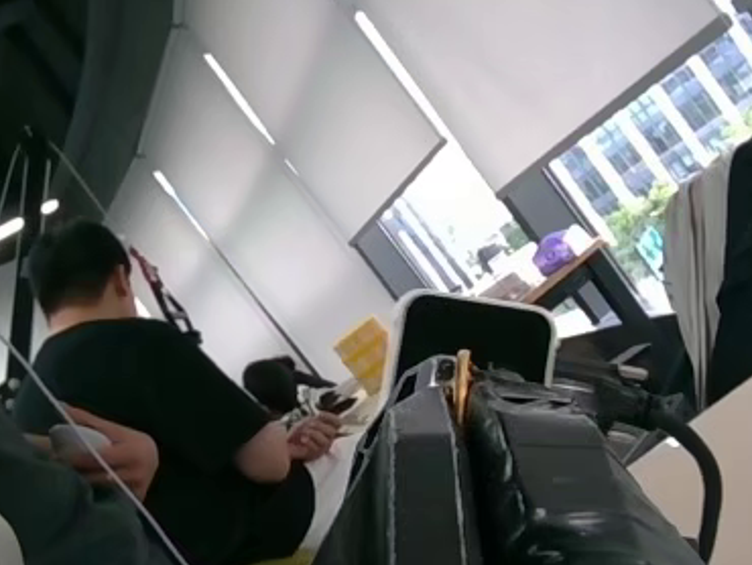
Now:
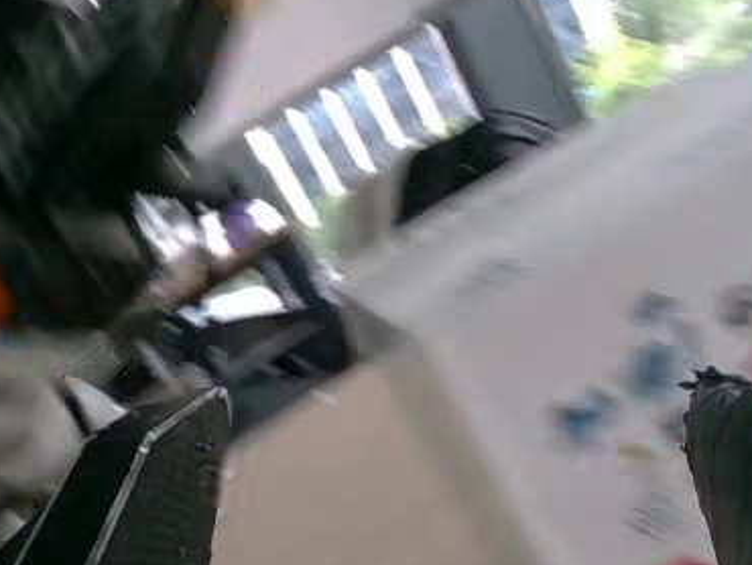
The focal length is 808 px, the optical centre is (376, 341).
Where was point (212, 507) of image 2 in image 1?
on the gripper
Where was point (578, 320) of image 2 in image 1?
out of view
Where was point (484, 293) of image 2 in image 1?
out of view
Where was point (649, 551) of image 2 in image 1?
out of view
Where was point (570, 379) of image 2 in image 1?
out of view
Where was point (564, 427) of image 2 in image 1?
out of view
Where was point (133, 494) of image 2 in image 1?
on the gripper
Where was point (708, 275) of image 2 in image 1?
out of view
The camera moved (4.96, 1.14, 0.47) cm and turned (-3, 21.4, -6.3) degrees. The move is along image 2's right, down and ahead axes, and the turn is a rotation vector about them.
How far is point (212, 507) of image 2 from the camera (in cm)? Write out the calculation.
Match in image 1: it moves with the camera, so can't triangulate
Depth by eye ≈ 9.6 cm
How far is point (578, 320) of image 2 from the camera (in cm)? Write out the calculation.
Match in image 1: out of view, so can't triangulate
Depth by eye ≈ 20.1 cm
